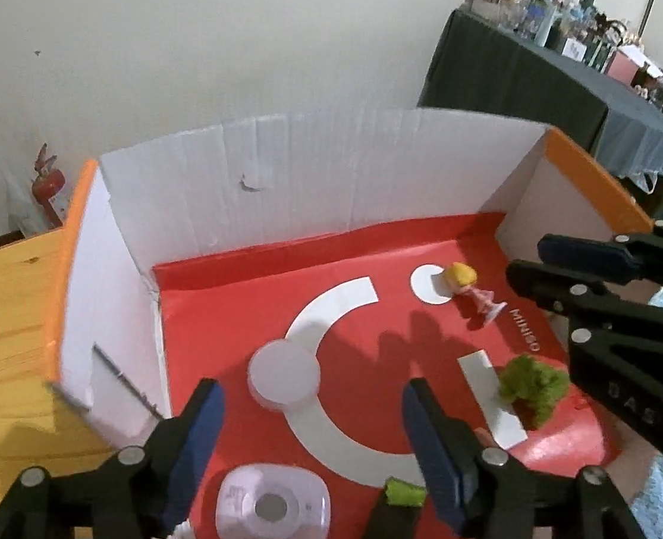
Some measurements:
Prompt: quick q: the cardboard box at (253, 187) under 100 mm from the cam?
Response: no

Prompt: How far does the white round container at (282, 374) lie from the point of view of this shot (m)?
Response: 0.183 m from the camera.

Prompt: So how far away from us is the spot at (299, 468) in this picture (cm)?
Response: The spot at (299, 468) sits about 14.8 cm away.

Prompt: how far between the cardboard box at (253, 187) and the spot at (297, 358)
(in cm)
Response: They're about 9.3 cm apart.

